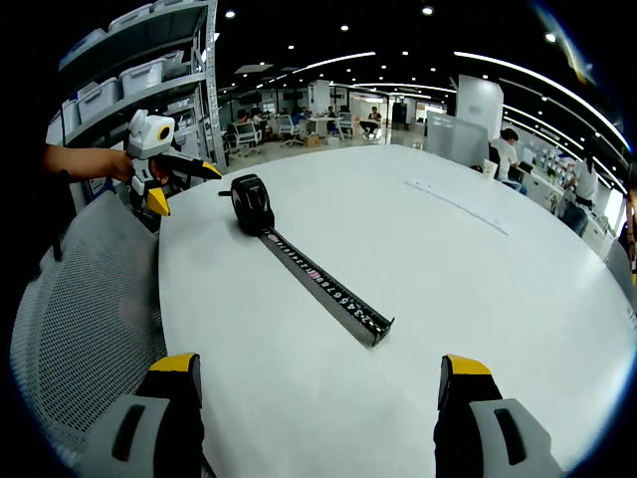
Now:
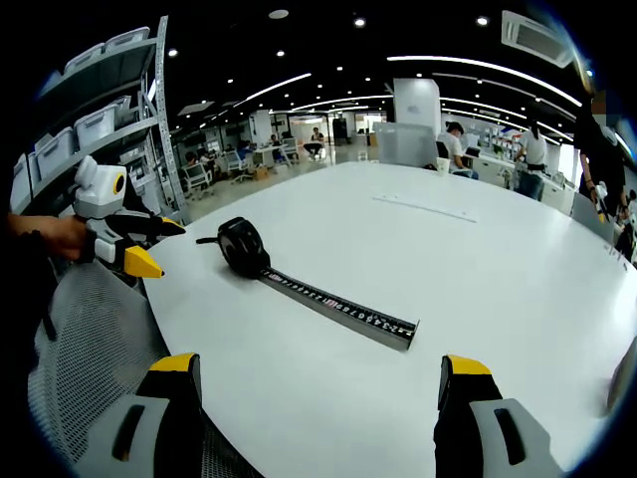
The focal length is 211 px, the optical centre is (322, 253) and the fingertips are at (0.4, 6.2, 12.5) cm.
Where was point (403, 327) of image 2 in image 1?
[376, 320]
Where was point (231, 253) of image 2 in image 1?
[238, 207]
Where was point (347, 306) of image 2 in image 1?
[328, 281]
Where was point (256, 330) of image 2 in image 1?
[238, 284]
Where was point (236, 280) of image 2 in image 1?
[239, 234]
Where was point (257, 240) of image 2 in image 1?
[263, 198]
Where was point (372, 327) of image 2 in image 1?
[344, 310]
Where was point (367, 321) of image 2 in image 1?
[341, 302]
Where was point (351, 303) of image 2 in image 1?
[333, 279]
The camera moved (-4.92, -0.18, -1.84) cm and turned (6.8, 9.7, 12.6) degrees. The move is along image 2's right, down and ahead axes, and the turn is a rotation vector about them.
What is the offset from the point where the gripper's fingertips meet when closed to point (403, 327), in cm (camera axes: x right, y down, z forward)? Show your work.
In image 1: (376, 320)
Lens distortion: too large to triangulate
Depth ≈ 19.8 cm
Right of the camera ≈ 8.4 cm
Down from the camera ≈ 7.7 cm
Offset = (right, down, depth) − fingertips = (8.4, 7.7, 19.8) − (0.4, 6.2, 12.5) = (8.0, 1.5, 7.3) cm
Between the fingers? no
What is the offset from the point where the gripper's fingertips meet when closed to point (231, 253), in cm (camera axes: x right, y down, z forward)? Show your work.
In image 1: (238, 207)
Lens distortion: small
With the camera's turn undone = (238, 207) rotated by (-6.8, -9.7, -12.6) degrees = (189, 254)
Disparity in x = 189 − 231 = -42 px
Pixels from centre = 189 − 322 = -133 px
Depth = (focal length × move right − pixels from centre × move ahead) ÷ disparity = (211 × (-4.92) − (-133) × (-1.84)) ÷ (-42) = (-1038.12 − 244.72) ÷ (-42) = -1282.84 ÷ (-42) = 30.5 cm
Right of the camera ≈ -14.0 cm
Down from the camera ≈ 0.1 cm
Offset = (right, down, depth) − fingertips = (-14.0, 0.1, 30.5) − (0.4, 6.2, 12.5) = (-14.4, -6.1, 18.0) cm
Between the fingers? no
